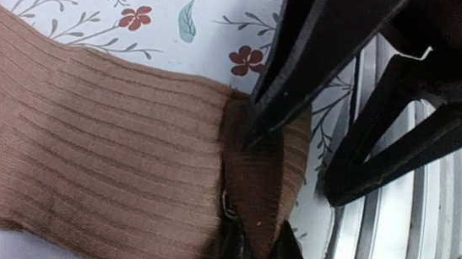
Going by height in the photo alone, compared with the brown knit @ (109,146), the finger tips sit lower.
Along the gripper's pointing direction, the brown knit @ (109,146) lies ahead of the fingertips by 0.016 m.
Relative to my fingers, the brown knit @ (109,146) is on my left.
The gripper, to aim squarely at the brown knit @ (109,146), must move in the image up.
